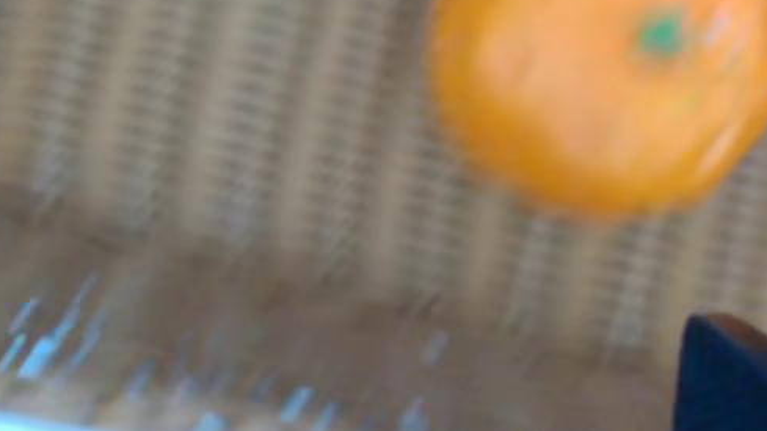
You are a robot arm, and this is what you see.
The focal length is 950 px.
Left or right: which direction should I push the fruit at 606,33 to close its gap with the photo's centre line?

Left

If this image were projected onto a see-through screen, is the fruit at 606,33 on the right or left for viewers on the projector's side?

Right

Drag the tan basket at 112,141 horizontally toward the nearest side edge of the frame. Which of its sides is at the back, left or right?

Right

